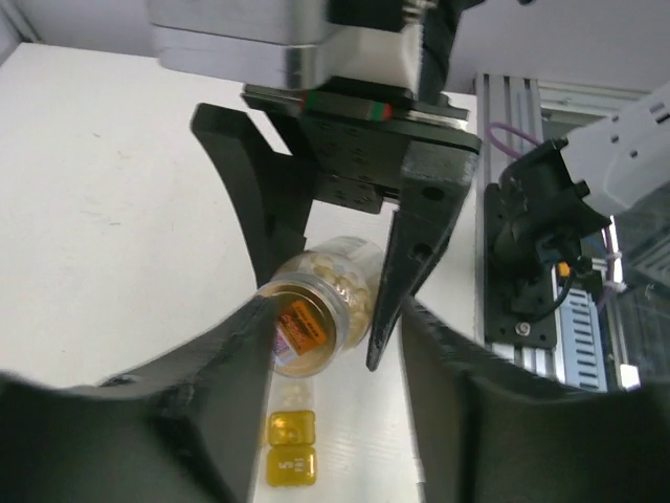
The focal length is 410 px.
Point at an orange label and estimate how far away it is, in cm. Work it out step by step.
Position in the image: (304, 332)
Edges: (288, 308), (314, 347)
Span in the image = √((314 − 288)² + (347 − 308)²) = 47 px
True span ≈ 1.8 cm
Distance = focal length × true span ÷ span in the image = 410 × 1.8 ÷ 47 = 15.7 cm
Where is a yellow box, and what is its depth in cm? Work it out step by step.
Position in the image: (291, 463)
Edges: (267, 467), (315, 465)
Span in the image = √((315 − 267)² + (467 − 465)²) = 48 px
True span ≈ 4.0 cm
Distance = focal length × true span ÷ span in the image = 410 × 4.0 ÷ 48 = 34.2 cm
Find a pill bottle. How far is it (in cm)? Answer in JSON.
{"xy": [327, 287], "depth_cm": 16.1}
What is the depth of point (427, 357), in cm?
9.6
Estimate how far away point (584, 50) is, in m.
0.55
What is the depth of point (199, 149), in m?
0.53
